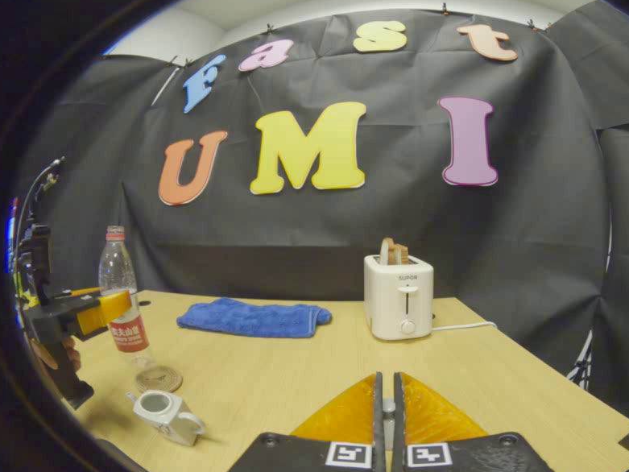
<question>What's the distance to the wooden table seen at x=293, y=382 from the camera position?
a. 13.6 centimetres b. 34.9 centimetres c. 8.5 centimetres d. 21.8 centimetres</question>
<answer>b</answer>
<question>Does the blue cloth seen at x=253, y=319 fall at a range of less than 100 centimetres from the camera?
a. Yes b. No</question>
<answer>a</answer>
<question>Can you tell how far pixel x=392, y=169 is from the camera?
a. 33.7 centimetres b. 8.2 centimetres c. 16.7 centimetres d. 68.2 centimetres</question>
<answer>d</answer>
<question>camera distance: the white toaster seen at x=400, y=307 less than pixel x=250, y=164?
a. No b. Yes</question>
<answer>b</answer>
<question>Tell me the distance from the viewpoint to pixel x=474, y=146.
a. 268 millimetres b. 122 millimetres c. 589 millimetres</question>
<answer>c</answer>
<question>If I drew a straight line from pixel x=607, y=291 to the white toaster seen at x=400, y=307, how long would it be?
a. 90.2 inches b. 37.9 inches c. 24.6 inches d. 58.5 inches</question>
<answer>c</answer>
